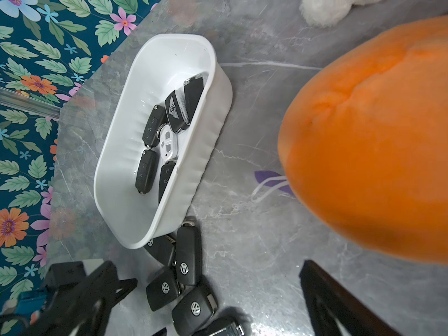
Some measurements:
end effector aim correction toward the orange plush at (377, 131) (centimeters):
7.5 to the right / 6.3 up
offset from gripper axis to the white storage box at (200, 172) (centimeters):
0.4 to the left / 2.8 down
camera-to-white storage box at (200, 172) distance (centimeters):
24.1
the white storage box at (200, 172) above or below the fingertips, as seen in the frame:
above
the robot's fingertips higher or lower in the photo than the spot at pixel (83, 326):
higher
